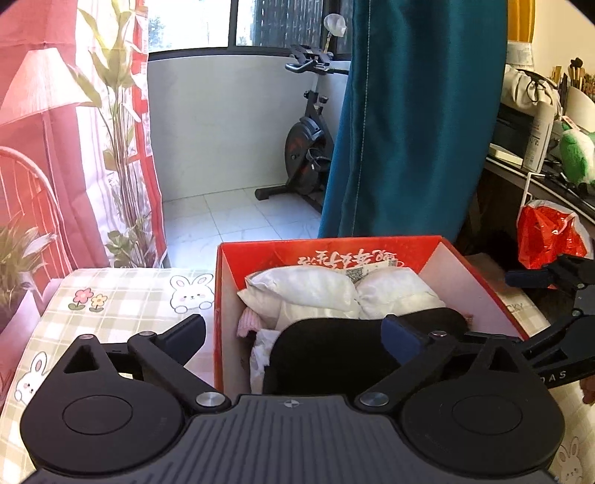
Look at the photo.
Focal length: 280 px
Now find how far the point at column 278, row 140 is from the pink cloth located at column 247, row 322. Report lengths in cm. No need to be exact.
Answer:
Estimated: 185cm.
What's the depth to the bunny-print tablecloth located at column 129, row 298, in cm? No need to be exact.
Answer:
39cm or so.
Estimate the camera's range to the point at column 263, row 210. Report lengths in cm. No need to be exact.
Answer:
Depth: 176cm.
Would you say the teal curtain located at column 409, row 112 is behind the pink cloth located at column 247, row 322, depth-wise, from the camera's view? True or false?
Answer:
true
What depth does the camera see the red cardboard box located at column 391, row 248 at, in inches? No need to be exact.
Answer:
The red cardboard box located at column 391, row 248 sits about 14in away.
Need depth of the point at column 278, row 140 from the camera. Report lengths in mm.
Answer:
I'd say 1893mm.
